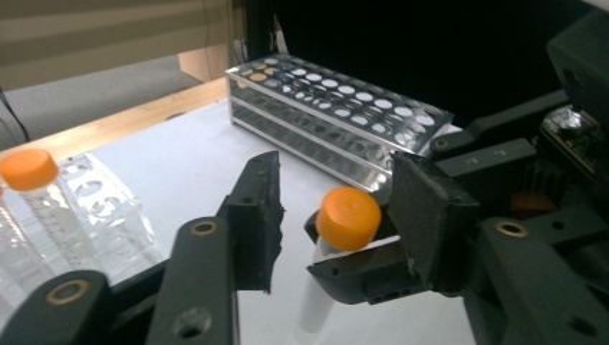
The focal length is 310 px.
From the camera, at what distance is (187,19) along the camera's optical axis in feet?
4.82

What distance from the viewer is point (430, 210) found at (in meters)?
0.08

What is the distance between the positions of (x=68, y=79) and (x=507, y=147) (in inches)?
98.71

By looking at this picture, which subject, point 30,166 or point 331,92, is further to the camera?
point 331,92

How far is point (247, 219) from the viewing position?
76mm

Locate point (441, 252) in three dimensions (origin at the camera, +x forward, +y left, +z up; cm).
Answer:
(7.7, -3.4, -2.0)

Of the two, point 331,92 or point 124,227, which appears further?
point 331,92

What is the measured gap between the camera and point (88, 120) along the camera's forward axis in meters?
1.62

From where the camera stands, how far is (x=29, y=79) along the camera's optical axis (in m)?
1.16

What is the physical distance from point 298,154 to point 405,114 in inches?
4.93

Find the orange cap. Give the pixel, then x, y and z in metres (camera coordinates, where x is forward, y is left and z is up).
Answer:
(348,217), at (0.119, -0.017, -0.017)

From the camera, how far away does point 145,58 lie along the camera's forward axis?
143.2cm

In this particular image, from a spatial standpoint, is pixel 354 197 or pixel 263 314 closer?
pixel 354 197

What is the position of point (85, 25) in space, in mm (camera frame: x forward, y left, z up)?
(1209, 855, 577)

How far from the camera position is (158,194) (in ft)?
1.01

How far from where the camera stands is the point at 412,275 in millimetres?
109

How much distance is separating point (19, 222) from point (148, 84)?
81.79 inches

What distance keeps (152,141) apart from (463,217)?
37.8 cm
